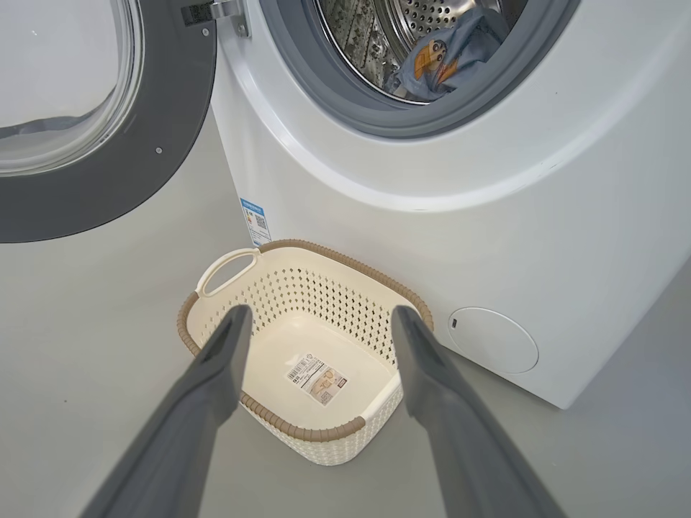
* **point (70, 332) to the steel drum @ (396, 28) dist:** 76 cm
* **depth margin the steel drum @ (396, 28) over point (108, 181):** 20 cm
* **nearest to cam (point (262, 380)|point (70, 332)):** point (262, 380)
